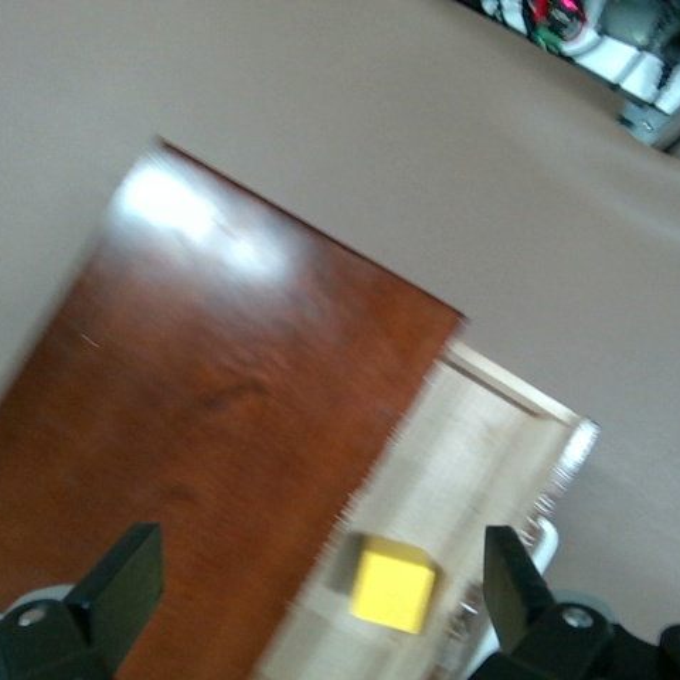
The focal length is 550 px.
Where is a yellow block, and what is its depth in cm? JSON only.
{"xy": [390, 585], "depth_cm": 40.2}
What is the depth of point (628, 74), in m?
0.604
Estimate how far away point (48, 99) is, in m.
0.626
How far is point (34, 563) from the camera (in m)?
0.372
